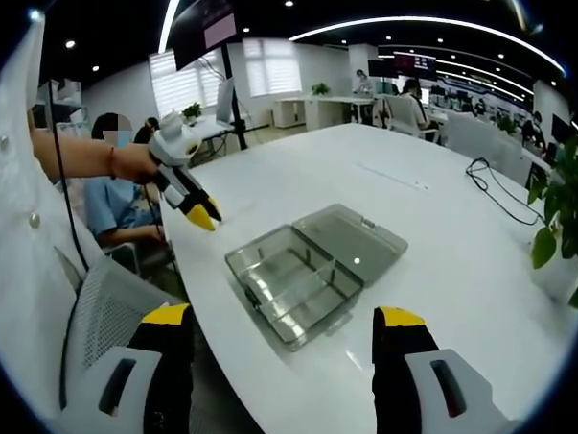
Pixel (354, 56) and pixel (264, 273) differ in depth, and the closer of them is pixel (264, 273).
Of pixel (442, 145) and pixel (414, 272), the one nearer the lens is pixel (414, 272).
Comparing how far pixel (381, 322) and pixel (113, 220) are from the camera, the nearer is pixel (381, 322).
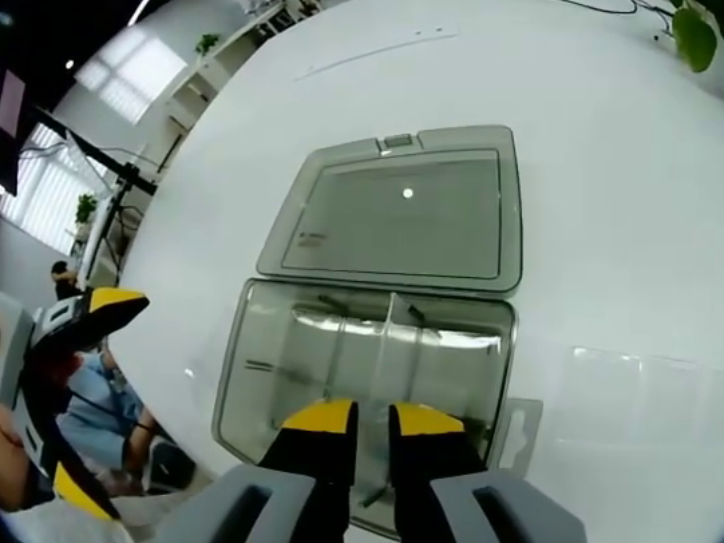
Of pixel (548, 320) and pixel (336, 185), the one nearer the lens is pixel (548, 320).
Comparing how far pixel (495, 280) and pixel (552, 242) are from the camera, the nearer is pixel (495, 280).
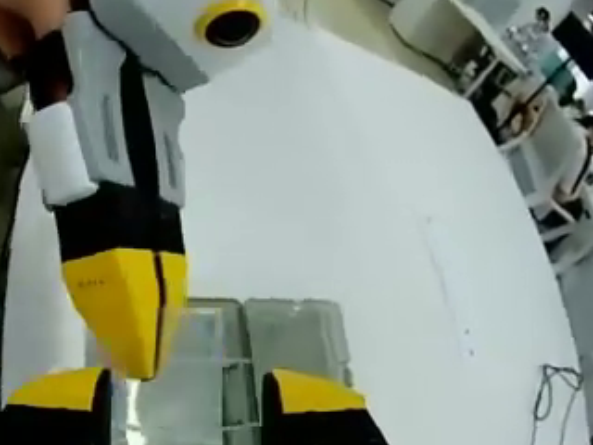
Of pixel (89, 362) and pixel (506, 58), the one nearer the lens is pixel (89, 362).
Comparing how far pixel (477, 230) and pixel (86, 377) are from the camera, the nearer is pixel (86, 377).
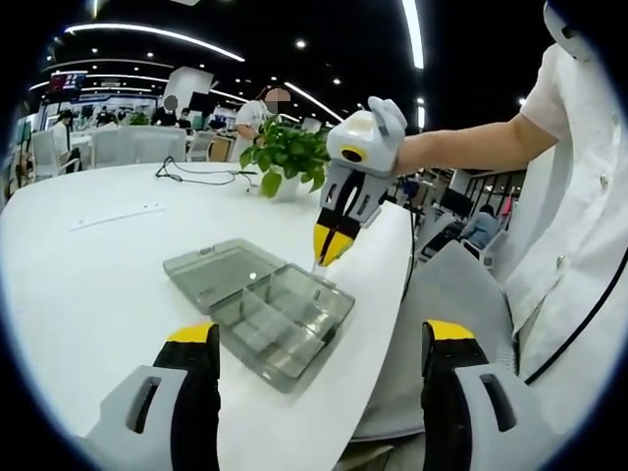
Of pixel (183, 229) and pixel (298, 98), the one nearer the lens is pixel (183, 229).
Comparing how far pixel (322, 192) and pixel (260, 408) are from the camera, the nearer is pixel (260, 408).
